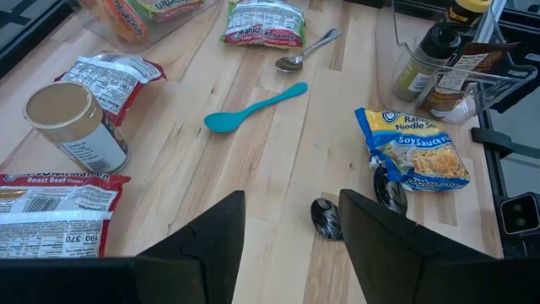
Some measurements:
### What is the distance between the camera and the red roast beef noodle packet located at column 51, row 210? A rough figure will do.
27cm

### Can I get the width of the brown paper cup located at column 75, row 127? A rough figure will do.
6cm

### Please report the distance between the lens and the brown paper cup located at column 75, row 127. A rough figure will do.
25cm

